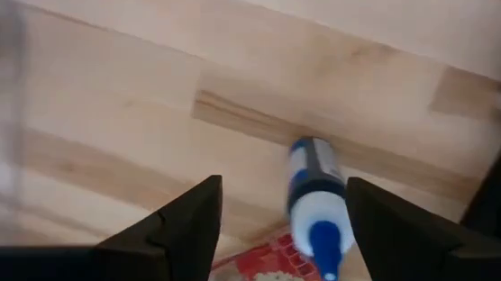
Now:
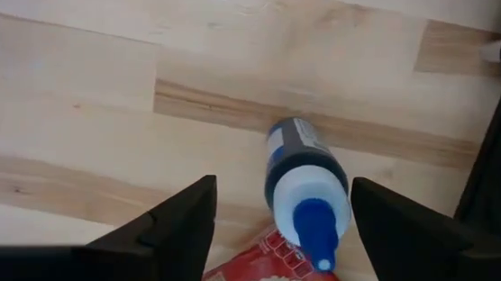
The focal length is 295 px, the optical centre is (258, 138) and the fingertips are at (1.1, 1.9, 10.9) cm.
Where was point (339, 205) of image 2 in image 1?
[345, 228]
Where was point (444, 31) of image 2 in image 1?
[461, 78]
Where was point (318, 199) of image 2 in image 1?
[329, 222]
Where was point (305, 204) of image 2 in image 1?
[319, 225]
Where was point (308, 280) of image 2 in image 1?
[309, 279]
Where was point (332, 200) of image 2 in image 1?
[340, 224]
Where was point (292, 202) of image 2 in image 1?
[308, 222]
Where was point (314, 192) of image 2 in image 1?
[327, 215]
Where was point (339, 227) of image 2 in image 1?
[342, 246]
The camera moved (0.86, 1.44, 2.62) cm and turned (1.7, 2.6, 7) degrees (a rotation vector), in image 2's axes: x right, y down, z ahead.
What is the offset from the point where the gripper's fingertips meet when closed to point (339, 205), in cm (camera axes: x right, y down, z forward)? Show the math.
In image 1: (345, 228)
Lens distortion: small
Corrected for the turn = (345, 228) rotated by (-1.7, -2.6, -7) degrees = (342, 226)
Shift in y = 226 - 205 = 21 px
Pixels from centre = 226 - 138 = 88 px
Depth = (focal length · move down - pixels from centre · move ahead) / shift = (295 · 1.44 - 88 · 2.62) / 21 = (424.8 - 230.56) / 21 = 194.24 / 21 = 9.2 cm
Right of the camera = (x - centre x) · depth / focal length = (339 - 258) · 9.2 / 295 = 2.5 cm
Down from the camera = (y - centre y) · depth / focal length = (205 - 138) · 9.2 / 295 = 2.1 cm
From the fingertips = (right, down, depth) - fingertips = (2.5, 2.1, 9.2) - (1.1, 1.9, 10.9) = (1.4, 0.2, -1.7) cm
Between the fingers? yes
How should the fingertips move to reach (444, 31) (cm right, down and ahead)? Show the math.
In image 1: (461, 78)
Lens distortion: small
Corrected for the turn = (461, 78) rotated by (-1.7, -2.6, -7) degrees = (433, 66)
Shift in y = 66 - 31 = 35 px
Pixels from centre = 66 - 138 = -72 px
Depth = (focal length · move down - pixels from centre · move ahead) / shift = (295 · 1.44 - (-72) · 2.62) / 35 = (424.8 - (-188.64)) / 35 = 613.44 / 35 = 17.5 cm
Right of the camera ≈ 11.2 cm
Down from the camera ≈ -6.4 cm
From the fingertips = (right, down, depth) - fingertips = (11.2, -6.4, 17.5) - (1.1, 1.9, 10.9) = (10.1, -8.3, 6.6) cm
Between the fingers? no
